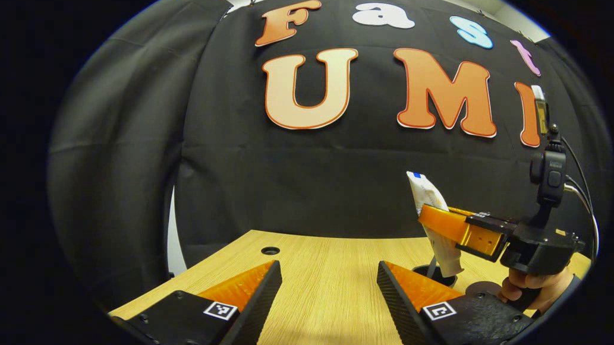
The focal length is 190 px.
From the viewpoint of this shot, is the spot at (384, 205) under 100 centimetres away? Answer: Yes.
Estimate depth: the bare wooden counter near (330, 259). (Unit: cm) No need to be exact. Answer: 50 centimetres.
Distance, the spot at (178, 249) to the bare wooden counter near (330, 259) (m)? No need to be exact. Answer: 0.54 metres.
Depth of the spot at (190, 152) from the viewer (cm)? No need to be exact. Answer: 58 centimetres.
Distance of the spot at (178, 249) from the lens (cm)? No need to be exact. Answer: 54 centimetres.
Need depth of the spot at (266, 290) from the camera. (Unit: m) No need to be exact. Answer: 0.10 metres.
